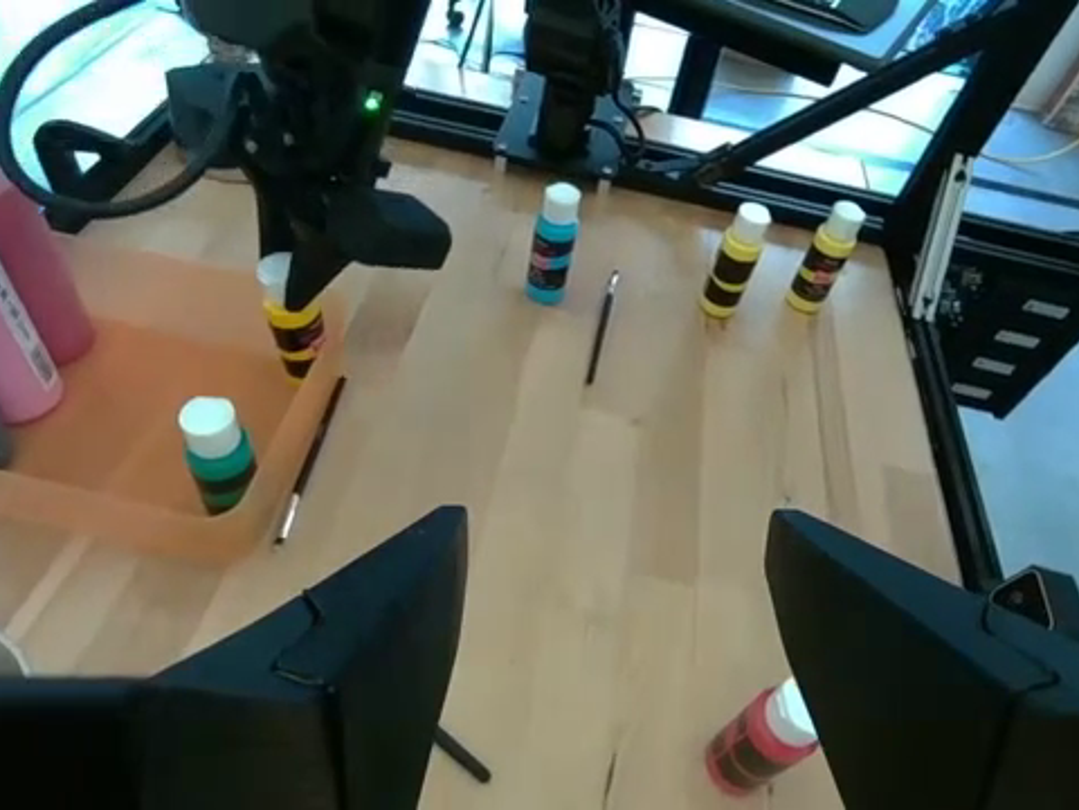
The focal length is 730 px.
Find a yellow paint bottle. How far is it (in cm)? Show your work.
Position in the image: (835, 244)
Opposite edges: (796, 309), (856, 203)
Apparent span = sqrt((856 - 796)^2 + (309 - 203)^2) = 122 px
True span ≈ 10.3 cm
Distance = focal length * true span / apparent span = 730 * 10.3 / 122 = 61.6 cm
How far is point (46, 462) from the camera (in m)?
0.45
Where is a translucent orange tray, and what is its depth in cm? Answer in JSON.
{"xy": [194, 358], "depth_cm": 52.3}
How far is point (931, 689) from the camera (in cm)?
6.7
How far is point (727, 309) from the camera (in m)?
0.63
